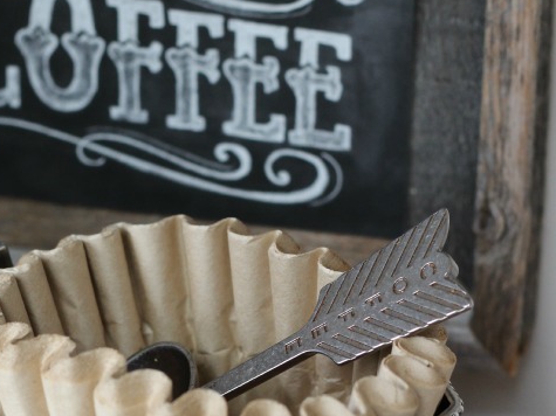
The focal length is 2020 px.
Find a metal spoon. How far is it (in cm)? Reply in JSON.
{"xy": [345, 312], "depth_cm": 62.8}
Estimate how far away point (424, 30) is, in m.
0.712
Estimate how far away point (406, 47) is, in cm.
71.6
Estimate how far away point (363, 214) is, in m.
0.749
